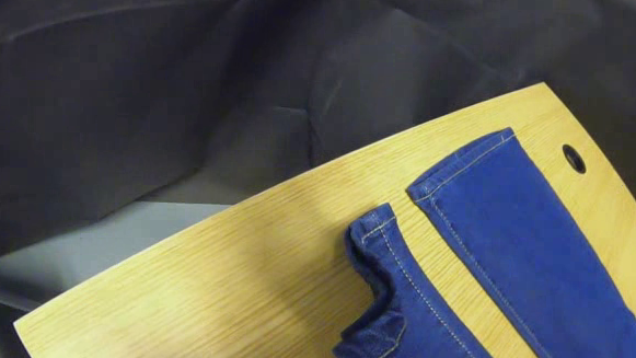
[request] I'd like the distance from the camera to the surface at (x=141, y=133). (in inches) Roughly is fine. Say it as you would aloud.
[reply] twenty-five inches
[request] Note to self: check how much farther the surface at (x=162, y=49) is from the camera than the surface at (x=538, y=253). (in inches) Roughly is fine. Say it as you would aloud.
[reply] seven inches
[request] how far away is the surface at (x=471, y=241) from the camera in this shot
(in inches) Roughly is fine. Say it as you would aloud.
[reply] ten inches
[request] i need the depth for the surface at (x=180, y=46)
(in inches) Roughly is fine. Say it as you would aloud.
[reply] nineteen inches
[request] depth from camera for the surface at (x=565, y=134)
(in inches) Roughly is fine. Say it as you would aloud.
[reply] nineteen inches
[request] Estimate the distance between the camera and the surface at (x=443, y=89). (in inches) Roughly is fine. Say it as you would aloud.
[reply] twenty-seven inches
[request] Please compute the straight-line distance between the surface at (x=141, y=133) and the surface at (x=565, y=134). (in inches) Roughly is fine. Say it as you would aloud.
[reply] thirty-one inches
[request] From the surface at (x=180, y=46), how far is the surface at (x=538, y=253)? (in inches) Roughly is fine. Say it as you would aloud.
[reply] twenty-three inches
